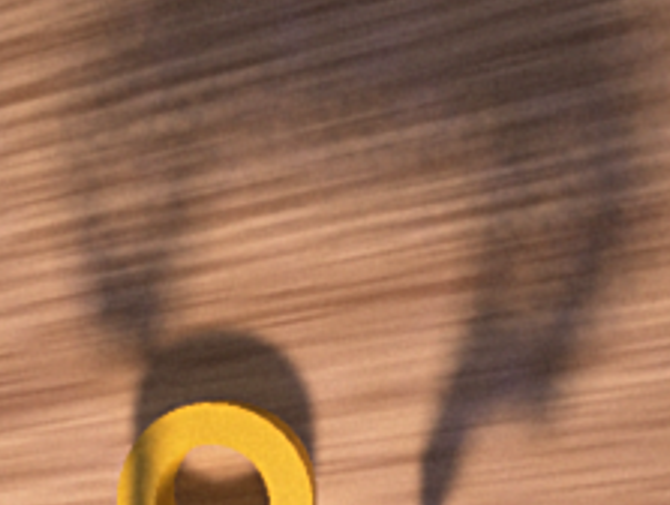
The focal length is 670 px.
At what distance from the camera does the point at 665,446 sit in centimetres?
19.0

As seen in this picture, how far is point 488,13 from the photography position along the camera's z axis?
211mm

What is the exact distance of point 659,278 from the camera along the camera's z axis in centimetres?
19.7

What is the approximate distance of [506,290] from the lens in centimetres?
19.8

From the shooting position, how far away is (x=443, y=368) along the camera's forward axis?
19.5 cm

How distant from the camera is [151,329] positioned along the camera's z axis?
19.9cm
